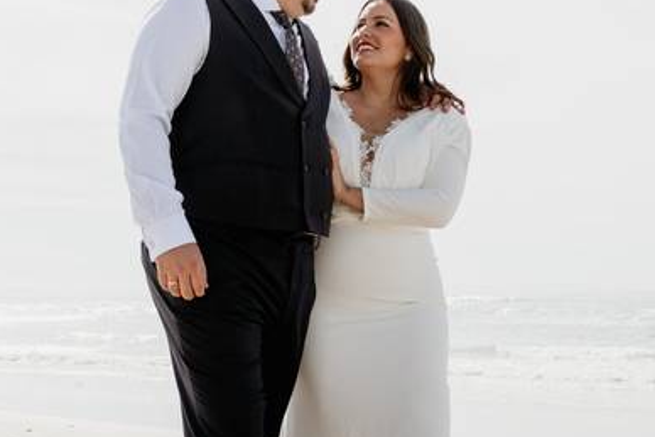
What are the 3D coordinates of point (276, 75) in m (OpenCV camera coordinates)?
(-0.14, -0.39, 2.83)

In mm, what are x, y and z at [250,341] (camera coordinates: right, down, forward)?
(-215, 341, 2842)

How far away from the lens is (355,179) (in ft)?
10.6

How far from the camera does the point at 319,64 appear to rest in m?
3.07

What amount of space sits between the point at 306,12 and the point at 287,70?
28 cm

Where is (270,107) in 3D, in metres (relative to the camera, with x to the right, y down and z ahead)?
(-0.16, -0.31, 2.81)

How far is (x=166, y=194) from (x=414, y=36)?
3.88 feet

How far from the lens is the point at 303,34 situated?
10.0 ft

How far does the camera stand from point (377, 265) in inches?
126

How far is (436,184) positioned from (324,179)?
0.42 metres

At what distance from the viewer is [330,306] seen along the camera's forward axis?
3188mm

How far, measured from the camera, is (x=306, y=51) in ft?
9.92

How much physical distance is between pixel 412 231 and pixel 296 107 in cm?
67

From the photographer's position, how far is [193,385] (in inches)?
112

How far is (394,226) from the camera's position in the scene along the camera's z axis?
3.27 m

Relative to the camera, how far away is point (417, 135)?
3285 mm
